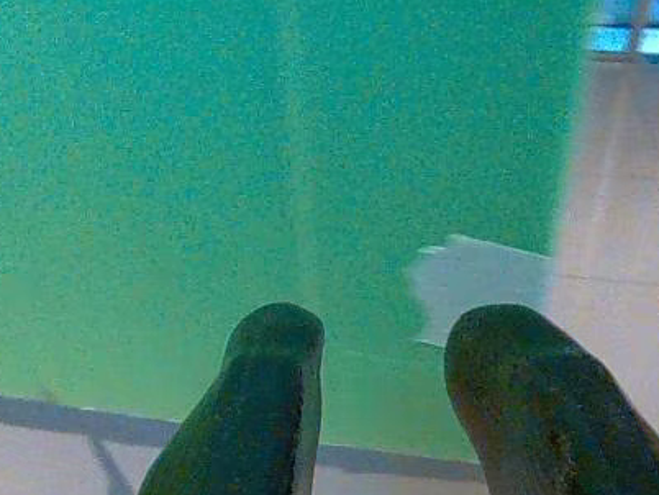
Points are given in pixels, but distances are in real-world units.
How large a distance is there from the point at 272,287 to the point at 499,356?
0.426 feet

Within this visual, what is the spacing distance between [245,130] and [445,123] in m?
0.053

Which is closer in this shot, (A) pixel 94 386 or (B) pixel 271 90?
(B) pixel 271 90

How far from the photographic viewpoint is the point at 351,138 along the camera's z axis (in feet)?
0.565

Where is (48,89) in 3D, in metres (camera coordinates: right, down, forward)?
(-0.079, -0.044, 0.189)

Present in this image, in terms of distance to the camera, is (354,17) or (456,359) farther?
(354,17)

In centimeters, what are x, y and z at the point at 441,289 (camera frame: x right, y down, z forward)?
(3.2, 1.2, 19.0)

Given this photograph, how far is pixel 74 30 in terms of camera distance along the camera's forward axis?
0.177 meters

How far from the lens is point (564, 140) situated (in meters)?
0.159

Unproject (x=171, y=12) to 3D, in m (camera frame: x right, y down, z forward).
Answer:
(-0.039, -0.058, 0.167)

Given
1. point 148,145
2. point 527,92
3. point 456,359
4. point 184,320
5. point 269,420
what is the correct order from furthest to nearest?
1. point 184,320
2. point 148,145
3. point 527,92
4. point 456,359
5. point 269,420

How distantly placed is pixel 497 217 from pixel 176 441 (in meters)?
0.125

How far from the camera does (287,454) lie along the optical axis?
64 mm

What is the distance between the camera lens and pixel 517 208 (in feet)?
0.562

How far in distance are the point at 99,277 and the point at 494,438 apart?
174 millimetres

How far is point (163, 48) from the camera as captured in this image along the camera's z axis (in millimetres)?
173

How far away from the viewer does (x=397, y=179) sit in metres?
0.175

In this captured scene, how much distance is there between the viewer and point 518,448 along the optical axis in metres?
0.073

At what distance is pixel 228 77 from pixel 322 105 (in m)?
0.025

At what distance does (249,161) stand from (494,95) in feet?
0.221

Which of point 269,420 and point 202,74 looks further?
point 202,74

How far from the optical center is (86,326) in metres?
0.240

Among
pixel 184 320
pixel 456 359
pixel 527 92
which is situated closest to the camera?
pixel 456 359
